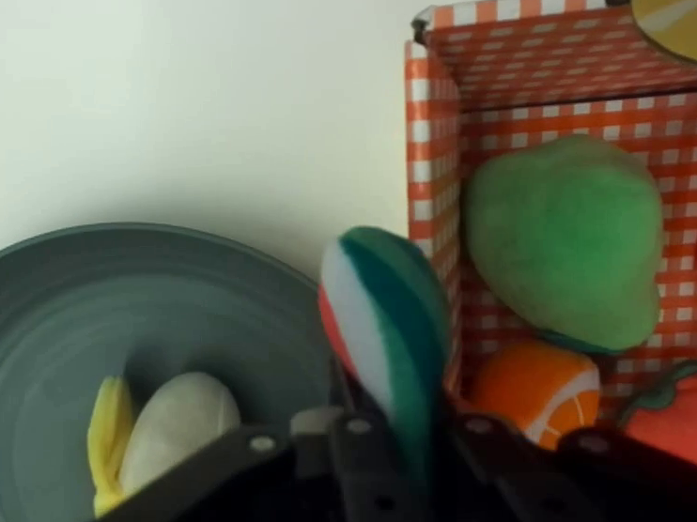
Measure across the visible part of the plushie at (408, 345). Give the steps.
Physical span ≈ 2.4 cm
Endpoints: (356, 378), (447, 321)
Apparent span = √((447 - 356)² + (378 - 321)²) = 107 px
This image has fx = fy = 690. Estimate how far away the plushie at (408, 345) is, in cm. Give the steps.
Distance = focal length · physical span / apparent span = 690 · 2.4 / 107 = 15.5 cm
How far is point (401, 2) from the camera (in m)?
0.272
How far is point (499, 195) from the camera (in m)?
0.236
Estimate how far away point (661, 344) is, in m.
0.291
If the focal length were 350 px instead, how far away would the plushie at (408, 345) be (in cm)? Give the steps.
Distance = focal length · physical span / apparent span = 350 · 2.4 / 107 = 7.9 cm
